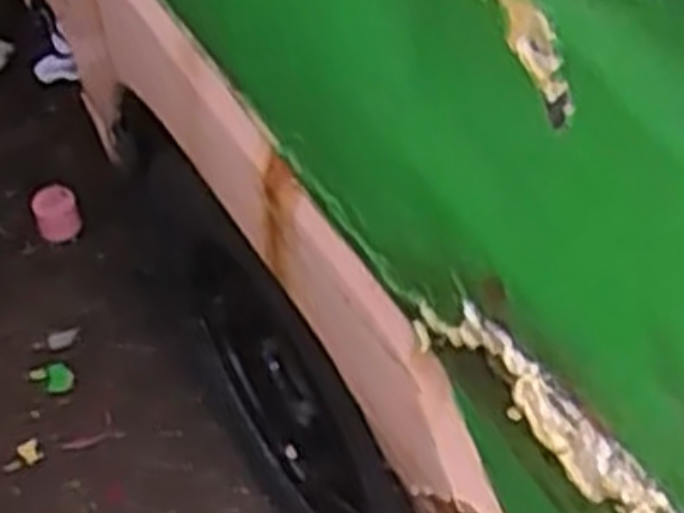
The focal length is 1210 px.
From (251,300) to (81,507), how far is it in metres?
0.379

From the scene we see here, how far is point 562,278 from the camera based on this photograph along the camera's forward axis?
566mm

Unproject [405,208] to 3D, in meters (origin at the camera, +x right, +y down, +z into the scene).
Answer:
(0.035, -0.027, 0.683)

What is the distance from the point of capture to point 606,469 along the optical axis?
595 mm

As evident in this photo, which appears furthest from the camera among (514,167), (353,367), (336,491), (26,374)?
(26,374)

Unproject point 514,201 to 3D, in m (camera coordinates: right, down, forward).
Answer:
(0.080, -0.025, 0.566)

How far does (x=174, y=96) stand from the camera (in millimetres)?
1102

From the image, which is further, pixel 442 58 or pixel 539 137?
pixel 442 58

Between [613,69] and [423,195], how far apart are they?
0.677 feet

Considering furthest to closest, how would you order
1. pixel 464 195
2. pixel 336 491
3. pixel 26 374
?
pixel 26 374 → pixel 336 491 → pixel 464 195

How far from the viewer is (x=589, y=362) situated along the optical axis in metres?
0.579

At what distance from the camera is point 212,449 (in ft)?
4.827

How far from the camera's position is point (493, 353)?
0.641 m

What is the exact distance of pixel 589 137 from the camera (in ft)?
1.622

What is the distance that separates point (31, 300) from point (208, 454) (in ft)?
1.118

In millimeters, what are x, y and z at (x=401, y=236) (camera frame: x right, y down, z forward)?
(34, -12, 698)

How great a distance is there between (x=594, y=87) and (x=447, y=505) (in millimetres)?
423

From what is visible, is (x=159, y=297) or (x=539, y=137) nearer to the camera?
(x=539, y=137)

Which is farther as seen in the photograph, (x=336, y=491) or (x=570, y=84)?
(x=336, y=491)

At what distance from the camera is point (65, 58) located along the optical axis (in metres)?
1.183

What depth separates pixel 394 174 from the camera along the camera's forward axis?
2.237 feet

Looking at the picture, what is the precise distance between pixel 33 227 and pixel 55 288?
0.102 m

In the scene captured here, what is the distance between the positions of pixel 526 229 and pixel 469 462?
262mm
